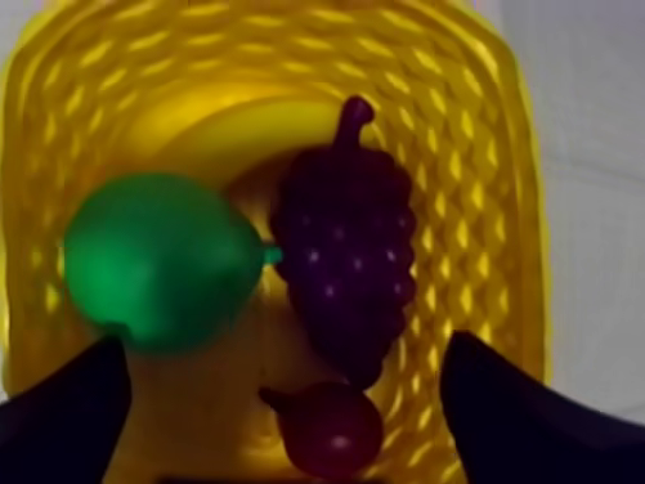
### Between pixel x=231, y=182 and pixel x=99, y=175, which is at greater depth?
Pixel x=231, y=182

### Between pixel x=498, y=160 and pixel x=1, y=224, which is at greater depth?
Pixel x=498, y=160

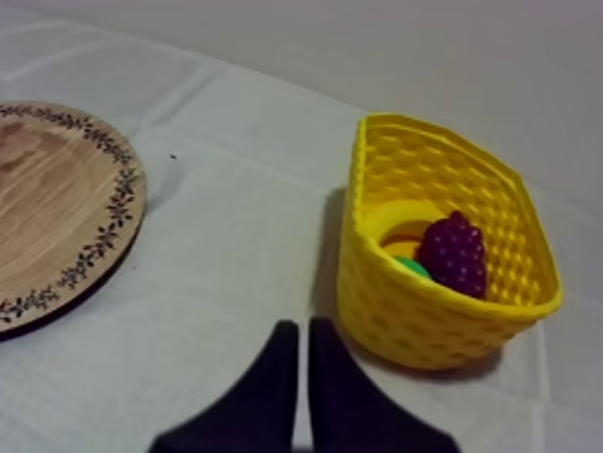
### Between pixel x=202, y=21 and pixel x=118, y=187, which is at greater depth?
Pixel x=202, y=21

### Between pixel x=69, y=416 and pixel x=308, y=204, which is at greater depth?
Pixel x=308, y=204

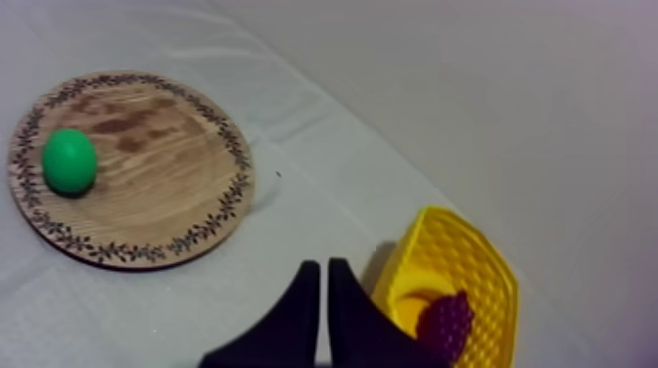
### Between pixel x=119, y=222 and pixel x=628, y=74, which is at greater depth?
Pixel x=628, y=74

### Between pixel x=129, y=298 and pixel x=467, y=134, which is at greater depth?
Pixel x=467, y=134

